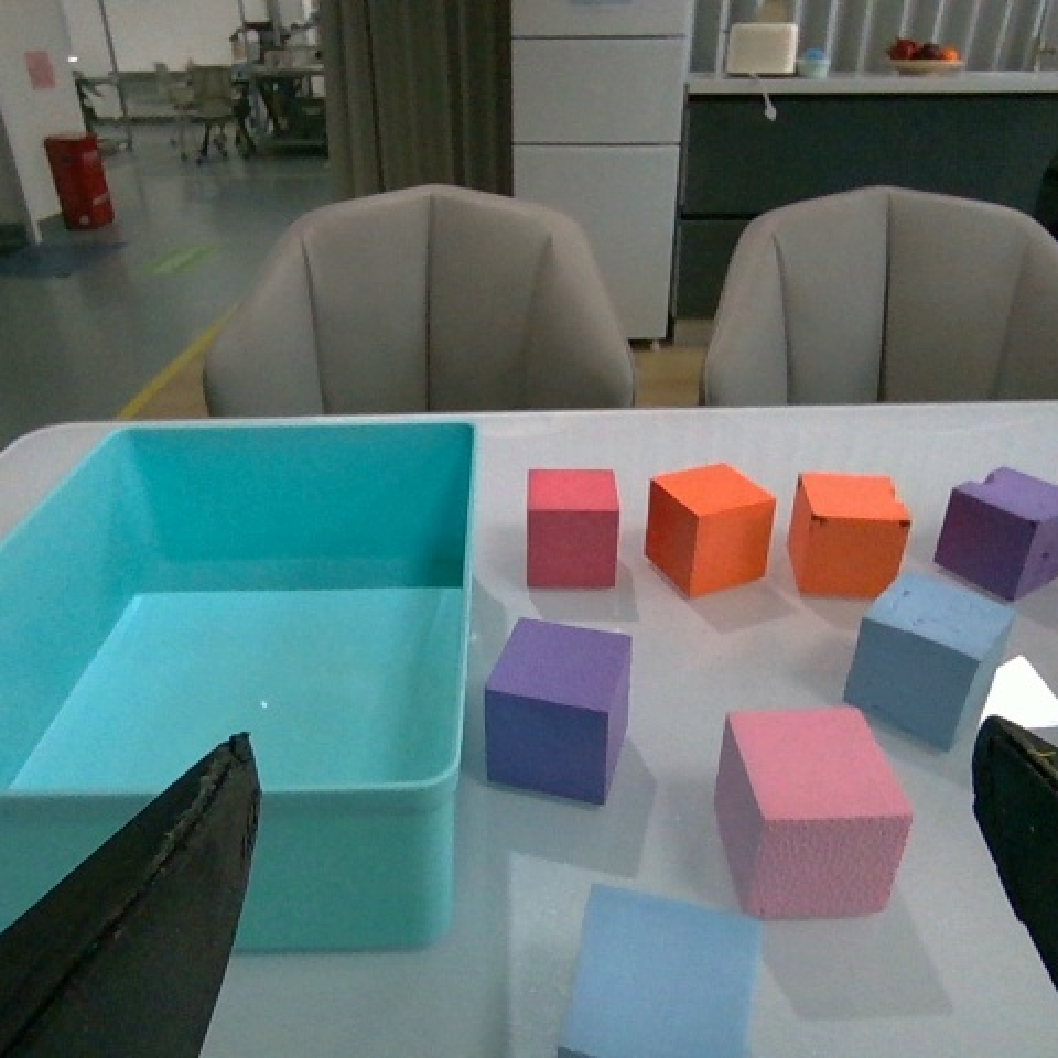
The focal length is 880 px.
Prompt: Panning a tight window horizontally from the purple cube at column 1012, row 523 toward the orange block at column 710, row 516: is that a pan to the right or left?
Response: left

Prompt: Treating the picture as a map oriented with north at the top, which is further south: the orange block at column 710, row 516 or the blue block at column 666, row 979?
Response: the blue block

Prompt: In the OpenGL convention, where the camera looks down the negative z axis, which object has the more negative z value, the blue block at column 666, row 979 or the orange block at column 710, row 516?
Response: the orange block

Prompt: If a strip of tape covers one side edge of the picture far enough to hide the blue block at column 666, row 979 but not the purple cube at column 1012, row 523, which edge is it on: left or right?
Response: left

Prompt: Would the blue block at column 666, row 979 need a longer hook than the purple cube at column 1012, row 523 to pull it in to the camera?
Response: no

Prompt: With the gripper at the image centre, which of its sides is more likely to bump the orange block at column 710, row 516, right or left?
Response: right

